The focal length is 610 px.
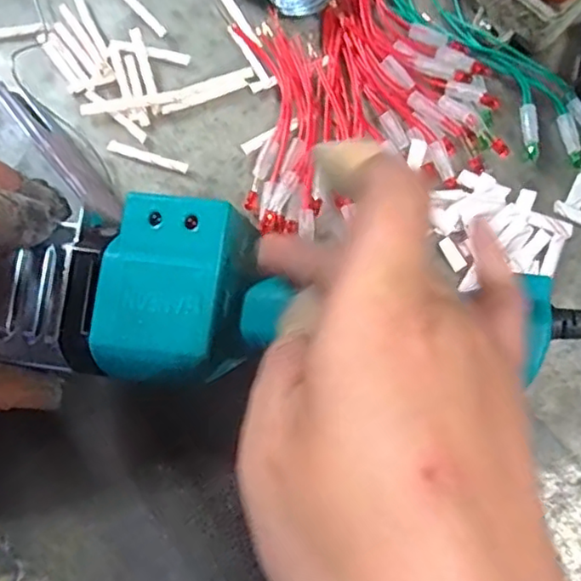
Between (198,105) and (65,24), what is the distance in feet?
0.261

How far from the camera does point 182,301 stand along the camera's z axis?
0.722 ft

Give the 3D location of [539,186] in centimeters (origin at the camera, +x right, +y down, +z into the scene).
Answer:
(11.6, -4.8, 27.8)

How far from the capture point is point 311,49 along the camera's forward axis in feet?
0.985

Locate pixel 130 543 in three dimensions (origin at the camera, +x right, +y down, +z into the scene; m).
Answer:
(-0.065, 0.104, 0.253)

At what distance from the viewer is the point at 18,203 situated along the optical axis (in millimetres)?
232

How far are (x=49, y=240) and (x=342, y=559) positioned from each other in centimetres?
18.2

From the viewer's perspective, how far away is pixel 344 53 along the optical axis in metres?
0.297

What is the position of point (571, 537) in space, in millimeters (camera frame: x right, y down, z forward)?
(115, 102, 240)

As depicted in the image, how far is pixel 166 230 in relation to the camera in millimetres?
226

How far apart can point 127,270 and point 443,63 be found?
174 millimetres

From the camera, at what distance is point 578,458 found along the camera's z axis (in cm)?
24.7

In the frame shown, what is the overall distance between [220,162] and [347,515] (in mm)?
209

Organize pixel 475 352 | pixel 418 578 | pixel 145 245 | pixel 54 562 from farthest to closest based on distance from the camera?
1. pixel 54 562
2. pixel 145 245
3. pixel 475 352
4. pixel 418 578

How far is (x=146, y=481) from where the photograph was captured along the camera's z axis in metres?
0.258

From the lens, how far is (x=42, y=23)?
1.034 ft

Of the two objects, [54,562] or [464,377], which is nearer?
[464,377]

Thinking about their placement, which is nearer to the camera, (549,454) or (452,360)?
(452,360)

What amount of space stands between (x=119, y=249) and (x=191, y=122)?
9.9 centimetres

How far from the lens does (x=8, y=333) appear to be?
9.84 inches

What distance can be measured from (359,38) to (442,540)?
0.247 metres

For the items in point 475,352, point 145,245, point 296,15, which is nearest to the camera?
point 475,352
